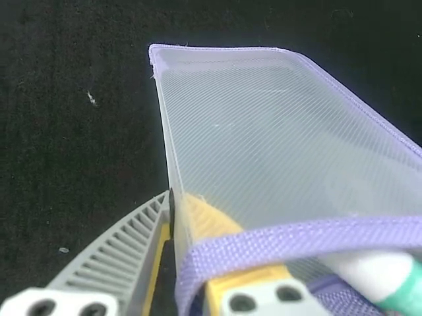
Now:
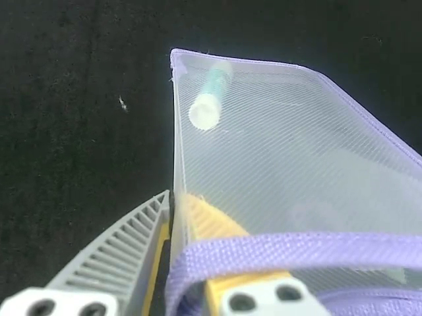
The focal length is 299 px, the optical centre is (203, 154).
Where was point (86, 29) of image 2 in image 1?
[48, 25]
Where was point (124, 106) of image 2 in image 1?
[93, 101]
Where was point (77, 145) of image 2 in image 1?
[48, 143]
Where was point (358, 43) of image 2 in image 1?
[327, 18]
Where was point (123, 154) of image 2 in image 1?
[96, 149]
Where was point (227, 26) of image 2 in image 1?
[192, 10]
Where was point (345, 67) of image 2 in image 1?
[316, 43]
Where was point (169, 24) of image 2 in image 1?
[133, 13]
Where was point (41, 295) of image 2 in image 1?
on the gripper
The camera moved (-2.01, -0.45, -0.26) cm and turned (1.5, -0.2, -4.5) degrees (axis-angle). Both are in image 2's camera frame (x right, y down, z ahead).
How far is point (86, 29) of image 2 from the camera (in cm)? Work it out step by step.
Match in image 1: (48, 25)
Lens distortion: small
With the camera's turn undone = (48, 25) rotated by (-1.5, 0.2, 4.5) degrees = (61, 23)
Parallax in x = 61 − 86 = -25 px
Pixels from centre = 61 − 203 = -142 px
Depth = (focal length × move right − pixels from centre × move ahead) ÷ parallax = (299 × (-2.01) − (-142) × (-0.26)) ÷ (-25) = (-600.99 − 36.92) ÷ (-25) = -637.91 ÷ (-25) = 25.5 cm
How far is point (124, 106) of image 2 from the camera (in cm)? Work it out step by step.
Match in image 1: (93, 101)
Lens distortion: small
With the camera's turn undone = (93, 101) rotated by (-1.5, 0.2, 4.5) degrees = (99, 101)
Parallax in x = 99 − 124 = -25 px
Pixels from centre = 99 − 203 = -104 px
Depth = (focal length × move right − pixels from centre × move ahead) ÷ parallax = (299 × (-2.01) − (-104) × (-0.26)) ÷ (-25) = (-600.99 − 27.04) ÷ (-25) = -628.03 ÷ (-25) = 25.1 cm
